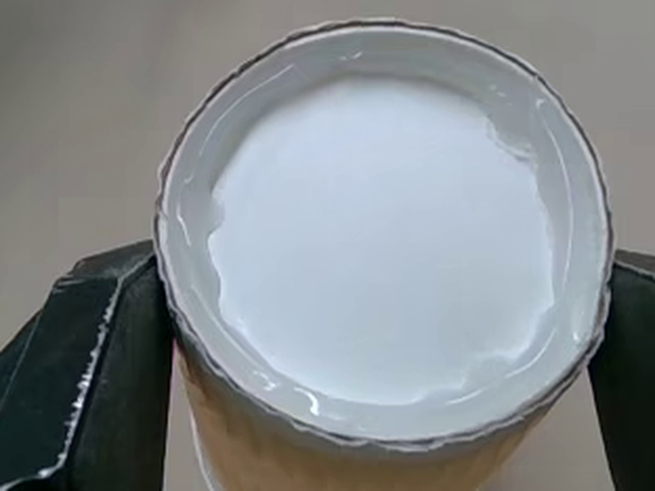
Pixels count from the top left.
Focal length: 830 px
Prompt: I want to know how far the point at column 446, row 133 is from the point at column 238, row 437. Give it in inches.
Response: 2 inches

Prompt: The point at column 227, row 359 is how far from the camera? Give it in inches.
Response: 3 inches

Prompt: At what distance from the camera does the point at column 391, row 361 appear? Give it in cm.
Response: 9 centimetres

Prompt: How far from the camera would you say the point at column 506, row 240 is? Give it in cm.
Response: 10 centimetres

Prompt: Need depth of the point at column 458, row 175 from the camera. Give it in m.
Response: 0.10 metres

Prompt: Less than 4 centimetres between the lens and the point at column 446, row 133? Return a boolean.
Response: False

